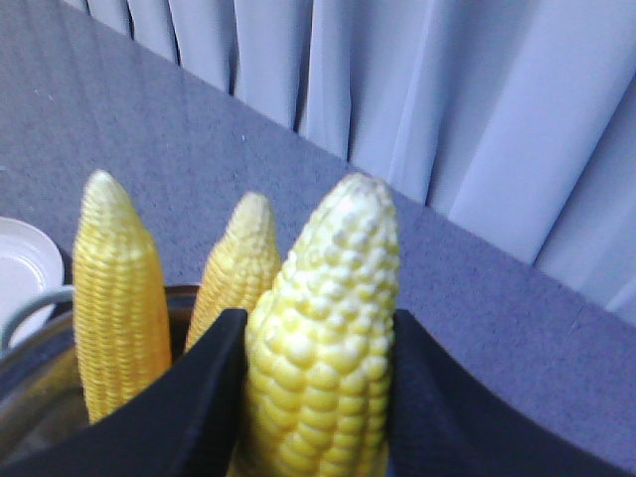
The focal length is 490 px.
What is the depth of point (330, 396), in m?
0.10
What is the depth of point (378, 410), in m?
0.11
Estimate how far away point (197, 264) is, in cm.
51.8
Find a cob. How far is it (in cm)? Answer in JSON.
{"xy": [120, 313], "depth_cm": 24.9}
